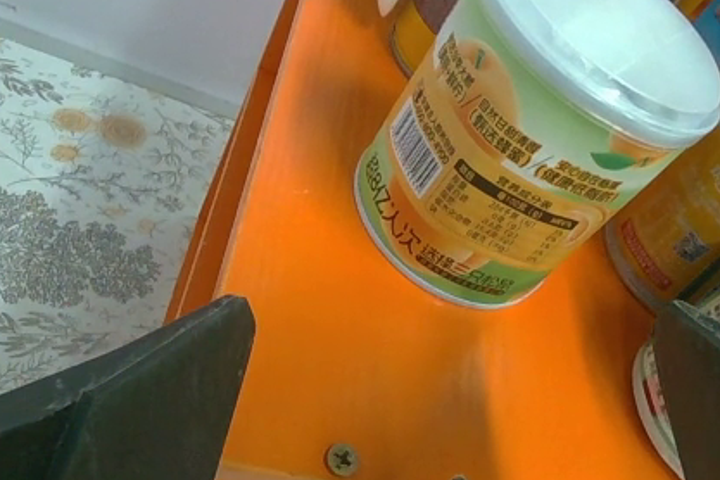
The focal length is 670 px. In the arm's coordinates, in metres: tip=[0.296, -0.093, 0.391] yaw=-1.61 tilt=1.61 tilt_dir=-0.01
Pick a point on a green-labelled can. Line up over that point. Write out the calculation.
Green-labelled can: pixel (544, 120)
Where the gripper would land: (373, 390)
Offset right in the image ≈ 0.008 m
Offset up in the image ≈ 0.038 m
Image right, in the arm's axes = (cos(yaw), sin(yaw)) = (cos(-1.61), sin(-1.61)) = (-0.039, -0.999)
Image up, in the arm's axes = (-sin(yaw), cos(yaw)) = (0.999, -0.039)
Move = offset right * image right + offset up * image up = 0.008 * (-0.039, -0.999) + 0.038 * (0.999, -0.039) = (0.038, -0.009) m
New position = tip + move = (0.296, -0.093) + (0.038, -0.009) = (0.334, -0.102) m
Length of the move = sqrt(0.038^2 + (-0.009)^2) = 0.039 m
Lined up before moving (within 0.02 m)? 0.039 >= 0.02, so no
